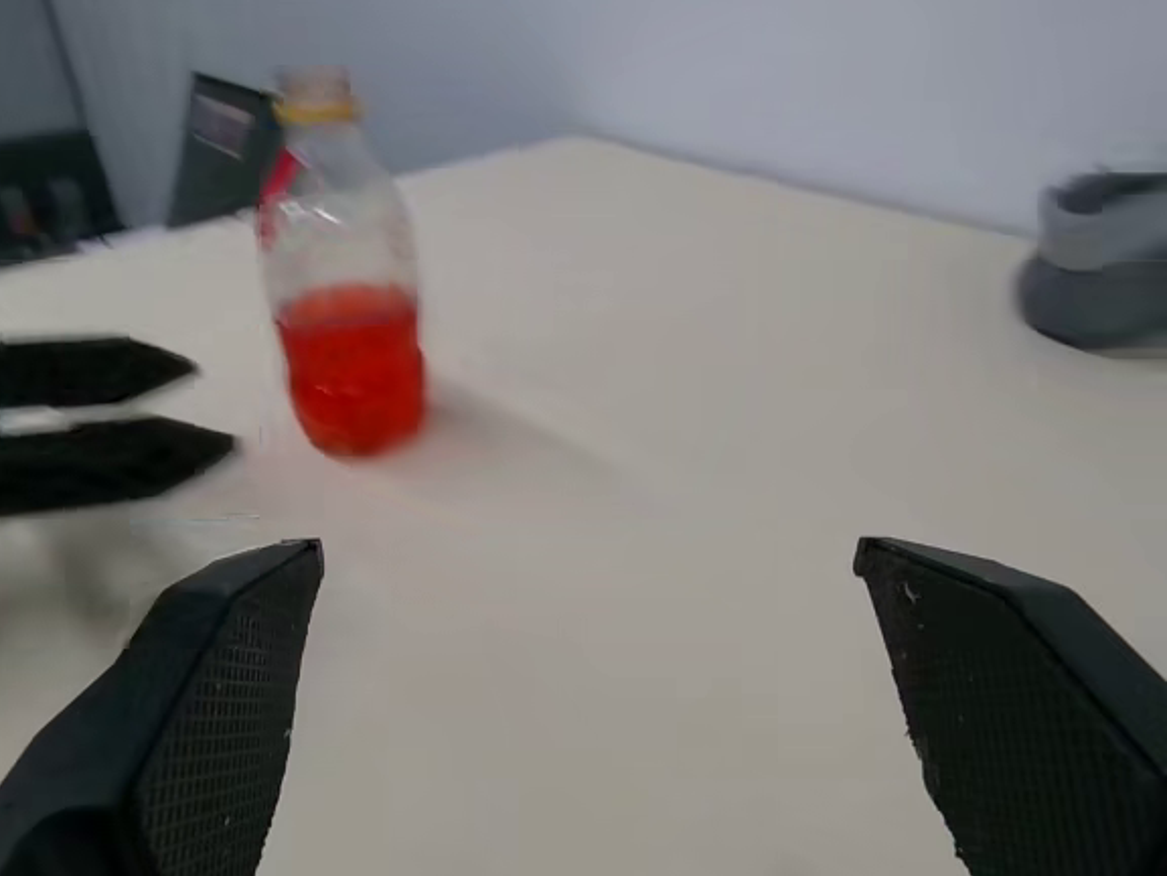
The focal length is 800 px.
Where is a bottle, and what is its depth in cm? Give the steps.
Location: (343, 284)
Edge pixels: (312, 72), (366, 455)
Size in the image = √((366 - 312)² + (455 - 72)²) = 387 px
True size ≈ 15.8 cm
Depth = focal length · true size / size in the image = 800 · 15.8 / 387 = 32.7 cm
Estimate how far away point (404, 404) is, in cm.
36.6
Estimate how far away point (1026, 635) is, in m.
0.071
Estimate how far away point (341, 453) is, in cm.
36.6
